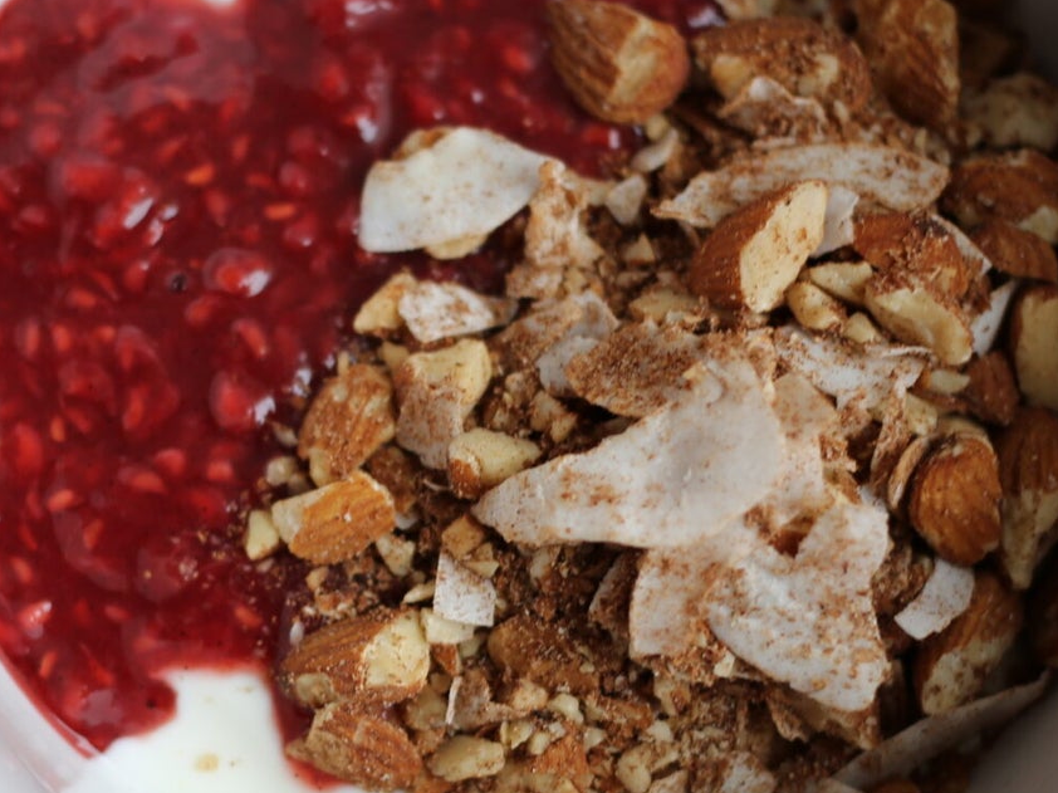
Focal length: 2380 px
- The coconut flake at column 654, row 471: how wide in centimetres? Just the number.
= 1.1
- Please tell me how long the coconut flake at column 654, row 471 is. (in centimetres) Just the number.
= 2.4
